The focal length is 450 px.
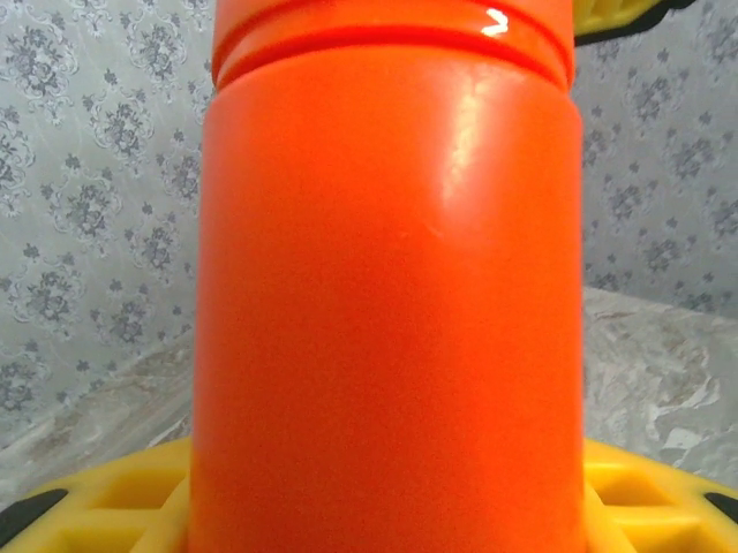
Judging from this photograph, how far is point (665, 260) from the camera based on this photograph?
59.8 cm

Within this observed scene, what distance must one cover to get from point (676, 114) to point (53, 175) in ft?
2.164

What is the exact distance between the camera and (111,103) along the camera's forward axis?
0.426 m

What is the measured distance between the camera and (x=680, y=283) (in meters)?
0.602

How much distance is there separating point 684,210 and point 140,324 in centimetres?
66.8

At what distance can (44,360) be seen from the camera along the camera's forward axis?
0.422 m

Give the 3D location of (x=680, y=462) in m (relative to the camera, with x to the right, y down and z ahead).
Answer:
(0.245, 0.148, 0.358)

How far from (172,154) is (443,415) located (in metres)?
0.522

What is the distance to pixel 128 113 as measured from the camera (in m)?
0.442

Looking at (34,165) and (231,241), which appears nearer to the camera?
(231,241)

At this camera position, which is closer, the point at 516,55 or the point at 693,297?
the point at 516,55

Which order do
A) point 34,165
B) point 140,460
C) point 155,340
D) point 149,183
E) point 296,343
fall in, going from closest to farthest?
point 296,343, point 140,460, point 34,165, point 149,183, point 155,340

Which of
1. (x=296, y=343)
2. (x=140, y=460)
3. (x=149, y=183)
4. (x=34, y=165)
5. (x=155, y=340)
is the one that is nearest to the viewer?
(x=296, y=343)

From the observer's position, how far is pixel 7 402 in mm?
403

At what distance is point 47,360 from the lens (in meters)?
0.425

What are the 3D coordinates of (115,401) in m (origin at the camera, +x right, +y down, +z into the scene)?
(-0.250, 0.120, 0.433)

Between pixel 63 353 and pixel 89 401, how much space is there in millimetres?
54

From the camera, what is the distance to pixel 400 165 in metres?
0.047

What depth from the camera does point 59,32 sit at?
0.378 meters

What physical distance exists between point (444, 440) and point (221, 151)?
42 millimetres

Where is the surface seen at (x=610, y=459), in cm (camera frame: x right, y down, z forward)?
(3.7, 2.9, 7.1)

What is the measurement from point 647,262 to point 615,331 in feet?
0.537

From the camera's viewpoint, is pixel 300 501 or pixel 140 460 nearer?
pixel 300 501
